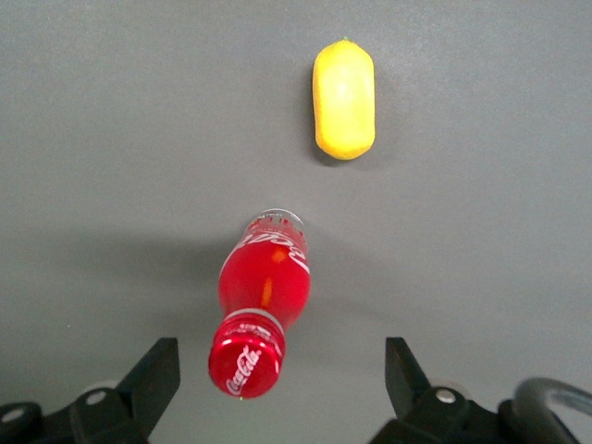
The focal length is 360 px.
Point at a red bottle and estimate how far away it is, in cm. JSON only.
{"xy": [264, 287], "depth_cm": 16.3}
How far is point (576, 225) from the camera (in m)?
0.31
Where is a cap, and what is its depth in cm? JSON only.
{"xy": [247, 351], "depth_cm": 12.4}
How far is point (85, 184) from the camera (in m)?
0.29
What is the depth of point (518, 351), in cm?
33.6
